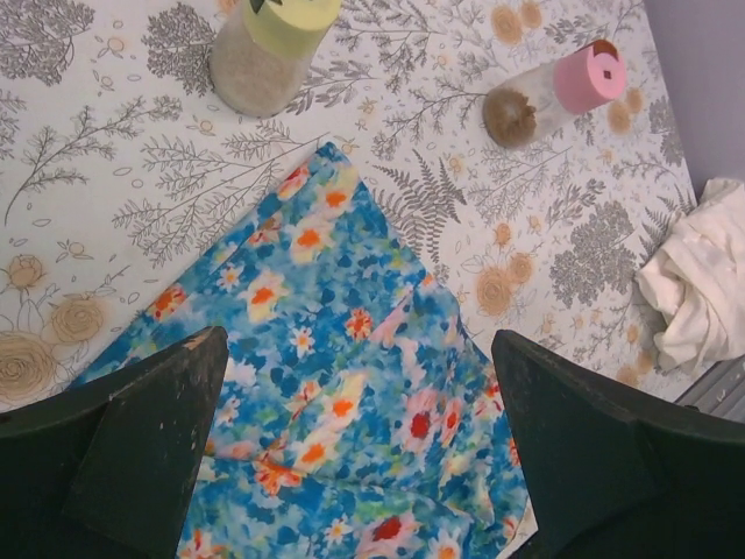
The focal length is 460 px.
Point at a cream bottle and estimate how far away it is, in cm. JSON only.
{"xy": [265, 52], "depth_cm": 26.0}
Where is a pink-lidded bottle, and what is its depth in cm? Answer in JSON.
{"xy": [547, 93], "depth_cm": 37.2}
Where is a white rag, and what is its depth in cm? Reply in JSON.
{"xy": [699, 291], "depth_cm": 49.8}
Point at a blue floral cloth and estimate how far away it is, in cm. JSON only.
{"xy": [349, 408], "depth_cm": 34.4}
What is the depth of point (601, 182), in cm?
50.3
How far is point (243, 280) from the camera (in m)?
0.311
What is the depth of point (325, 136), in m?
0.357
